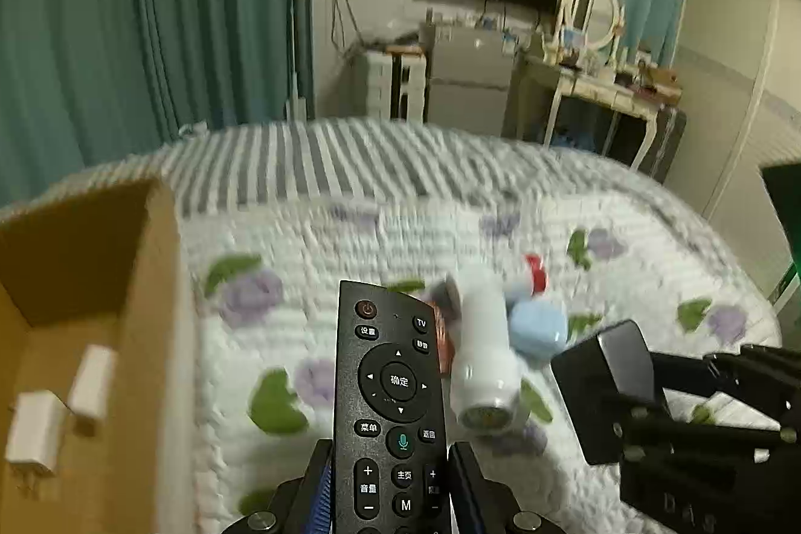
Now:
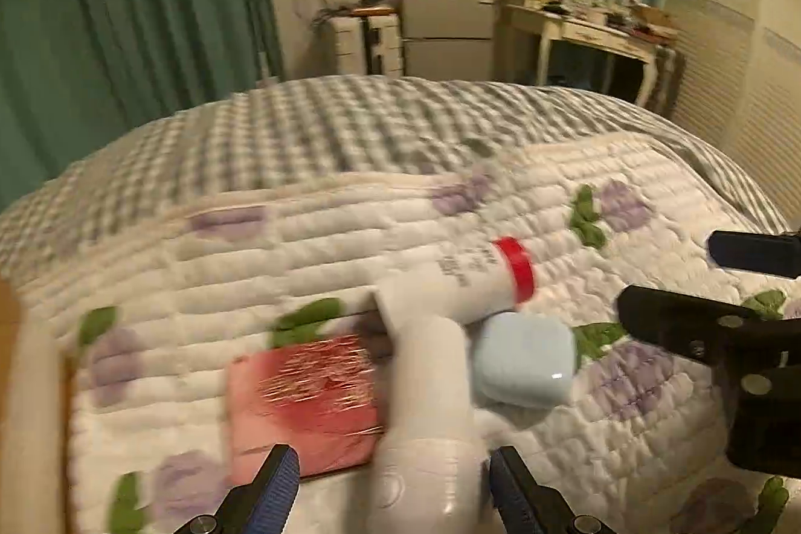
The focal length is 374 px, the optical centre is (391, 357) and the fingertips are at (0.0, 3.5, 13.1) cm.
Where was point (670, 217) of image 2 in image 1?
[637, 253]
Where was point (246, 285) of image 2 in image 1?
[364, 258]
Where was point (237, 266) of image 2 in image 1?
[359, 244]
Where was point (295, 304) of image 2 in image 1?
[395, 276]
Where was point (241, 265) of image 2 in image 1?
[363, 244]
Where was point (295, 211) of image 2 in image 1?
[397, 216]
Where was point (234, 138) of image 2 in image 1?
[337, 159]
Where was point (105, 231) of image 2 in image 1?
[233, 202]
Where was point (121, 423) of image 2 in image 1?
[253, 338]
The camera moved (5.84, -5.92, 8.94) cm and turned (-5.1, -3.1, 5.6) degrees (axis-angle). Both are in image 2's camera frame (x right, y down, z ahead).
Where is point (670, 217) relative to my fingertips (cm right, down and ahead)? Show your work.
Same point in image 1: (637, 253)
Lens distortion: too large to triangulate
Depth: about 18.1 cm
Right of the camera: about 18.4 cm
Down from the camera: about -9.2 cm
Offset = (right, down, depth) - fingertips = (18.4, -9.2, 18.1) - (0.0, 3.5, 13.1) = (18.4, -12.7, 5.0) cm
Would the fingertips close on that exact spot? no
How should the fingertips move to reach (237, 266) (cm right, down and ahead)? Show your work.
Same point in image 1: (359, 244)
Lens distortion: too large to triangulate
Depth: about 17.4 cm
Right of the camera: about -7.8 cm
Down from the camera: about -4.7 cm
Offset = (right, down, depth) - fingertips = (-7.8, -4.7, 17.4) - (0.0, 3.5, 13.1) = (-7.8, -8.2, 4.3) cm
Would the fingertips close on that exact spot? no
